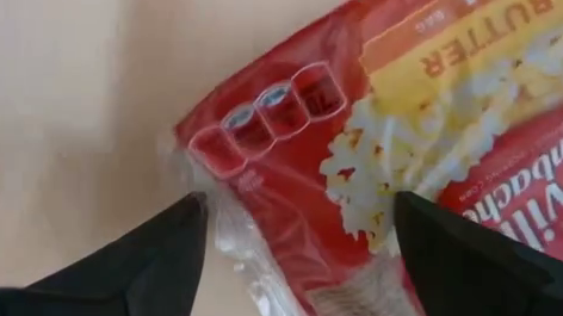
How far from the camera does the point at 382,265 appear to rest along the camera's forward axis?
0.356 feet

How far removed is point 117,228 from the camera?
102 mm

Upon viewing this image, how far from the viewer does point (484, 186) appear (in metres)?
0.106

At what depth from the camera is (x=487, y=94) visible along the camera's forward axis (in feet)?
0.337

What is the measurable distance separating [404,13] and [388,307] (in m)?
0.080

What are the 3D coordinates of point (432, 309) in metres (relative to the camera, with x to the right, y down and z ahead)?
(0.034, 0.034, 0.090)

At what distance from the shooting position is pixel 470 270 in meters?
0.075

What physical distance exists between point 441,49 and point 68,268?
97 mm

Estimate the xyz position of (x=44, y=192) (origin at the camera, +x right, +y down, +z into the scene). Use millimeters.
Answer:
(-61, 9, 98)

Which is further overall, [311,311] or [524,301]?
[311,311]

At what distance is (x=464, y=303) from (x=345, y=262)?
0.035 meters

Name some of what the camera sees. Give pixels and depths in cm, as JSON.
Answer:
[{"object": "lone popcorn bag", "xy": [451, 126], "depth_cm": 10.4}]

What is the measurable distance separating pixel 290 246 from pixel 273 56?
0.050 metres

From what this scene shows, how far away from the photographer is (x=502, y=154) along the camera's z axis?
10.5 cm

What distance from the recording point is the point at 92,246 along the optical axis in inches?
4.03

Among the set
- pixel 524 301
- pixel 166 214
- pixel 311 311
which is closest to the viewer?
pixel 524 301

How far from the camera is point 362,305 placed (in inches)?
4.34

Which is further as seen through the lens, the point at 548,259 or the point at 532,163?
the point at 532,163
